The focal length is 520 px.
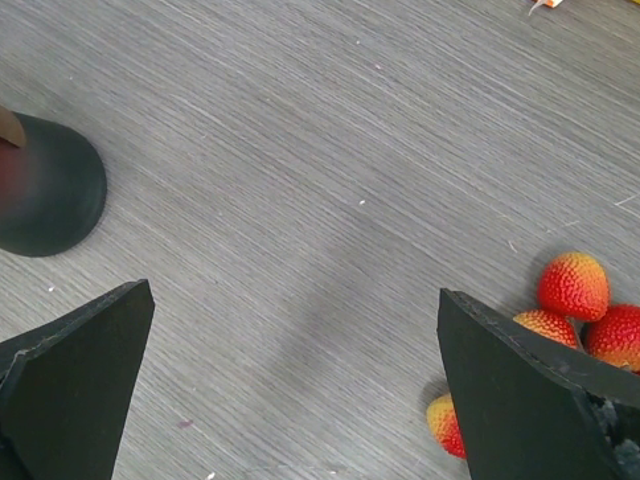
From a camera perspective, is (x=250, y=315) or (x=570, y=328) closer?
(x=570, y=328)

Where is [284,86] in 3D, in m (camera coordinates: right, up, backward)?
(-0.023, 0.101, -0.342)

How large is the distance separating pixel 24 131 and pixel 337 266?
0.193 m

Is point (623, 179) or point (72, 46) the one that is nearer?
point (623, 179)

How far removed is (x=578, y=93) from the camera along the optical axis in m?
0.331

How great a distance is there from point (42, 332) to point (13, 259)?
276 mm

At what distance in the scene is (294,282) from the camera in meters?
0.325

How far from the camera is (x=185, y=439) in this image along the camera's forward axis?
1.036 ft

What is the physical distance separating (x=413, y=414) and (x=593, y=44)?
26.0 centimetres

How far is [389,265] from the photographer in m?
0.323

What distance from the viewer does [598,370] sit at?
0.292 feet

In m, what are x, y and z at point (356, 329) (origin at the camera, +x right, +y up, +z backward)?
(0.022, -0.055, -0.319)

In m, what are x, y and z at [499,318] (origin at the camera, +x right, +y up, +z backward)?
(0.041, -0.018, -0.119)

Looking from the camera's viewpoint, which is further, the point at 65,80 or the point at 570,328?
the point at 65,80

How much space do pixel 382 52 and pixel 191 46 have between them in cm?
13.0

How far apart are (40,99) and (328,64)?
0.659 ft

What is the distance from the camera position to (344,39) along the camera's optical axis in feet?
1.127

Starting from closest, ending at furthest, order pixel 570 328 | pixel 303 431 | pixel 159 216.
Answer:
pixel 570 328, pixel 303 431, pixel 159 216

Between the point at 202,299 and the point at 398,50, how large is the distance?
0.206 meters

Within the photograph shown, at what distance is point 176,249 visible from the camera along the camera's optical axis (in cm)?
33.1

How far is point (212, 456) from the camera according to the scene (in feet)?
1.030

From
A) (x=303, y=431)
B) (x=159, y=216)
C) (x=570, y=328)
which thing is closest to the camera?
(x=570, y=328)

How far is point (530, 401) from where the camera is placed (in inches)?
3.61
